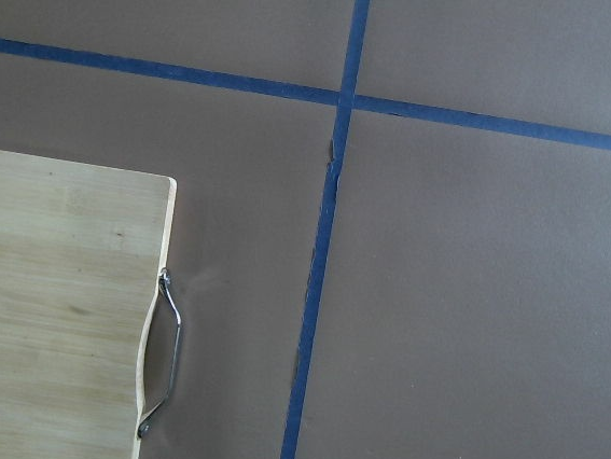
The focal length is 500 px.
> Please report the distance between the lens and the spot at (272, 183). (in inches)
Looks like 13.9 in.
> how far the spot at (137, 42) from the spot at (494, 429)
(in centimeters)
Looks like 37.5 cm.
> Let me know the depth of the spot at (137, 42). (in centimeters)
Looks like 35.3 cm.
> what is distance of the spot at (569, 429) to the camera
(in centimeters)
Maybe 35.7 cm.
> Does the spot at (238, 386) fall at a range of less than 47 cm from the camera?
Yep
